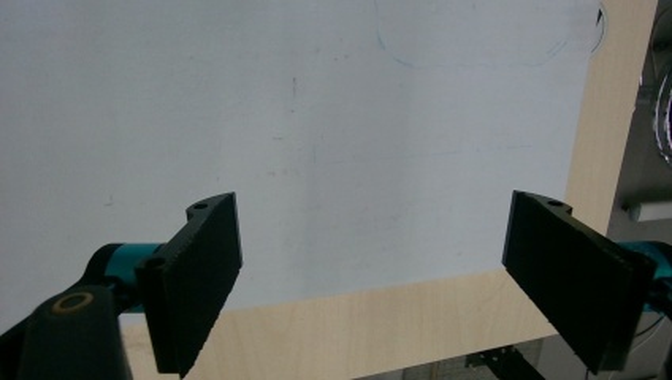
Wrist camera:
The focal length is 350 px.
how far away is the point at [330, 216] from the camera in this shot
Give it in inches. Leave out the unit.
11.4
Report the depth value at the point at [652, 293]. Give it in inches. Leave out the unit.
2.7
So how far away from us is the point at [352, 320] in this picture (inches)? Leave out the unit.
12.9
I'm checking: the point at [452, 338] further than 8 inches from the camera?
yes
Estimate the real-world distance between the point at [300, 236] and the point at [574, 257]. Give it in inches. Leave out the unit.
9.1
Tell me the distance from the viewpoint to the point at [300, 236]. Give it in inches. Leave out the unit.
11.4
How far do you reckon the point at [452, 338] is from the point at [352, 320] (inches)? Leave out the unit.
4.7
